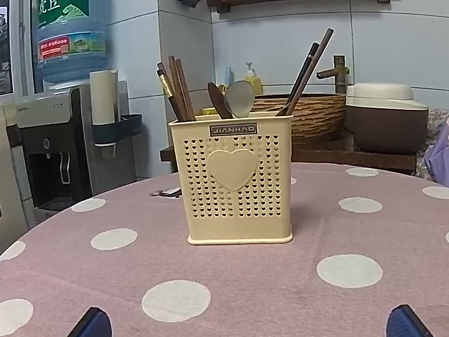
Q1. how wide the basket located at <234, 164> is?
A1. 13.1 cm.

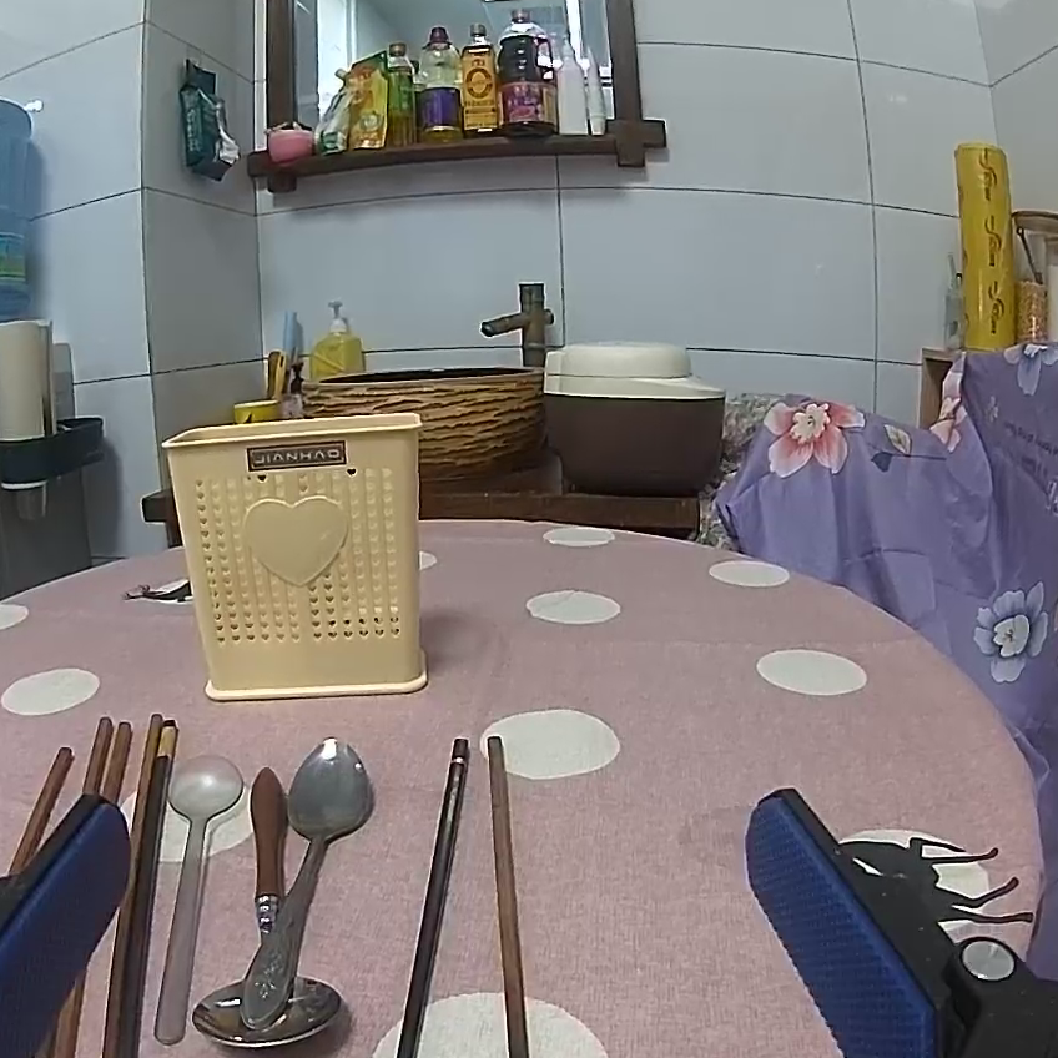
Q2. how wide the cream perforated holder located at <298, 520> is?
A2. 13.2 cm.

